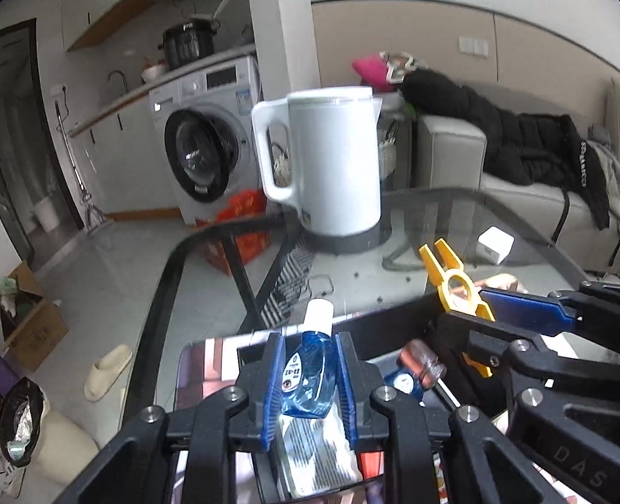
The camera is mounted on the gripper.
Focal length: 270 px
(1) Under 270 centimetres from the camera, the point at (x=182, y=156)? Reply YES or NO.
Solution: YES
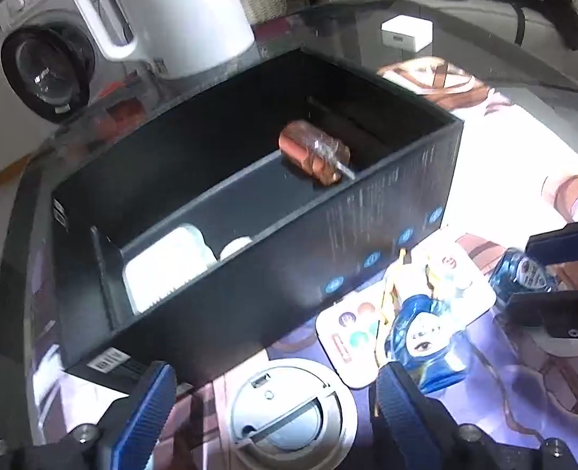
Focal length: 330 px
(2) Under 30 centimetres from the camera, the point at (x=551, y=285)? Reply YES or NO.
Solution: YES
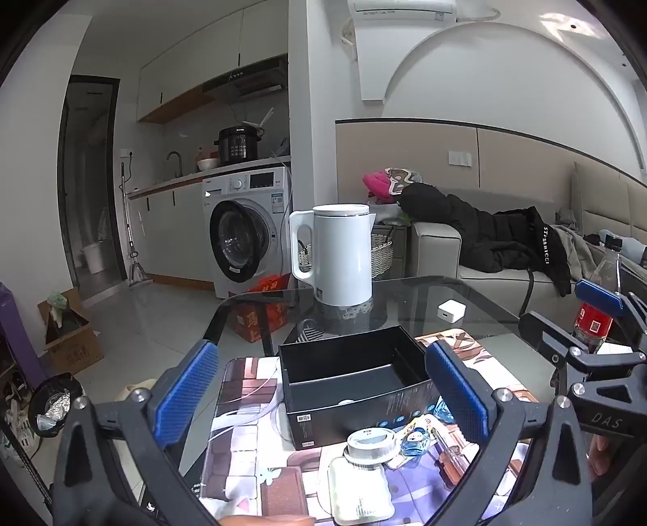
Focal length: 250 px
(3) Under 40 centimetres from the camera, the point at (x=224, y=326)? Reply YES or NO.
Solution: NO
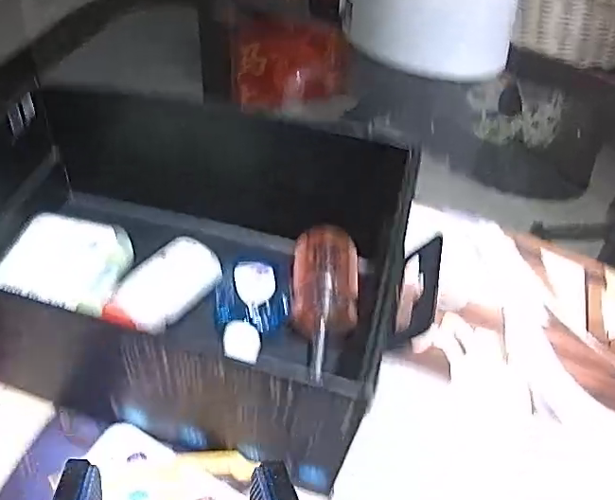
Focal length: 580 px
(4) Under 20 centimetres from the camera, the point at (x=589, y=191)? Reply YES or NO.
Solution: NO
